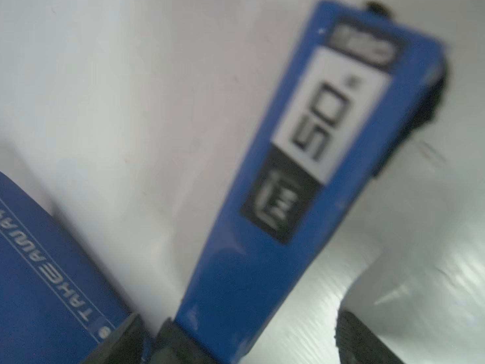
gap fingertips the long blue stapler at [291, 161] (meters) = 0.070
